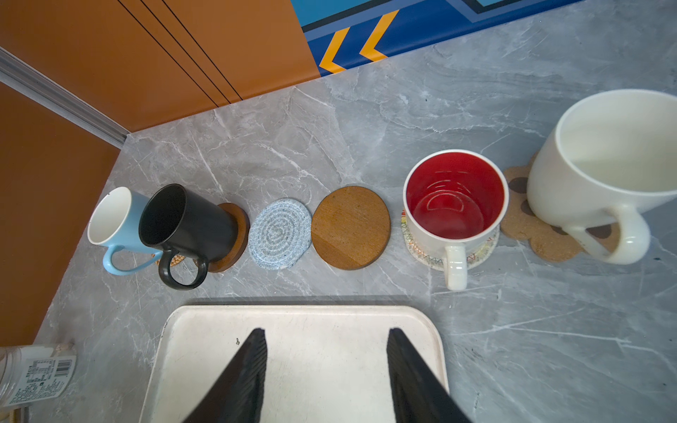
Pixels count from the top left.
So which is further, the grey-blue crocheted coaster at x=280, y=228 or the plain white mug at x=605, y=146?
The grey-blue crocheted coaster.
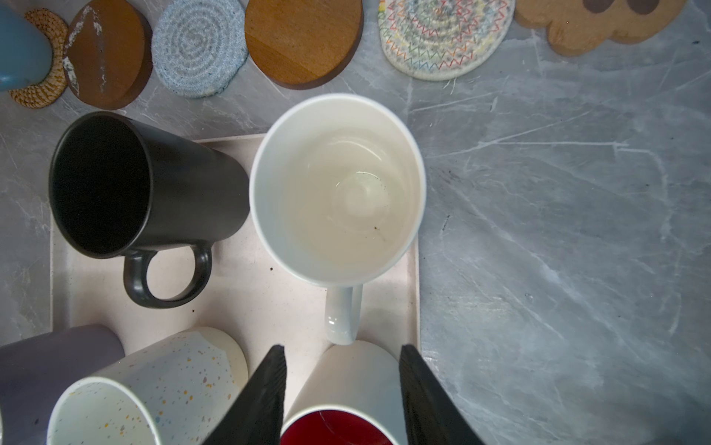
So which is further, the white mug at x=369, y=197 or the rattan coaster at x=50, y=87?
The rattan coaster.
